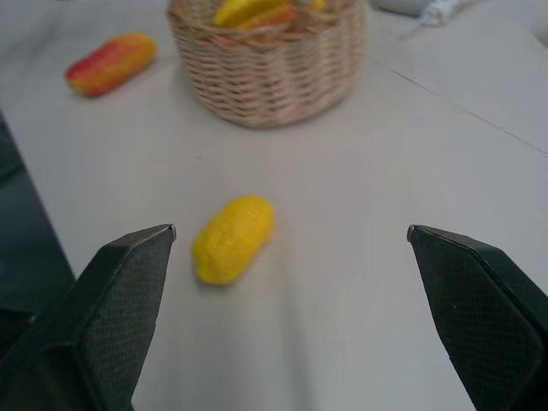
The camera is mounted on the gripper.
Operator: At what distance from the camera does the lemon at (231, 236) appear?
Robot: about 23.8 cm
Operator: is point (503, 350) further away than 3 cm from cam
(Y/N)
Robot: Y
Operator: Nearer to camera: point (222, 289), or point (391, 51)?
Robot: point (222, 289)
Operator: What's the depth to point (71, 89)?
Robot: about 45.1 cm
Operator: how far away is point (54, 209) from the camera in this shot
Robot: about 32.6 cm
